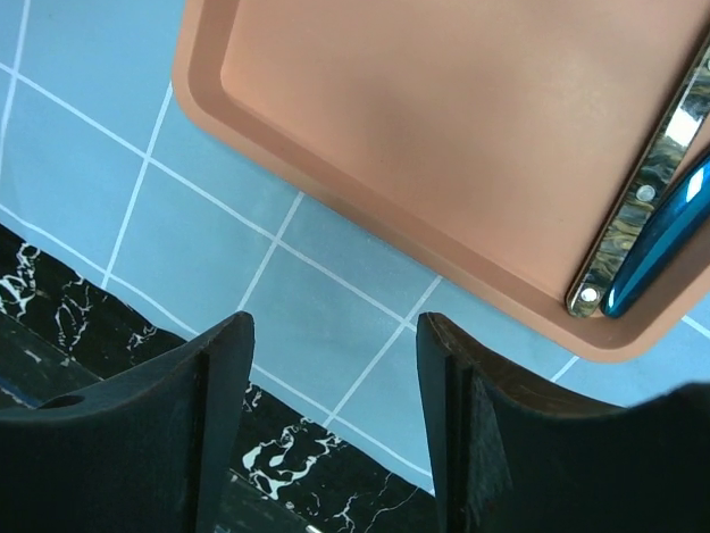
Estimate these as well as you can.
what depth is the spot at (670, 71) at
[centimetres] 16.5 cm.
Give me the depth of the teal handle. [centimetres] 17.3 cm.
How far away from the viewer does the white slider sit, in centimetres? Not in view.
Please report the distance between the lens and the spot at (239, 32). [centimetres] 19.6 cm.
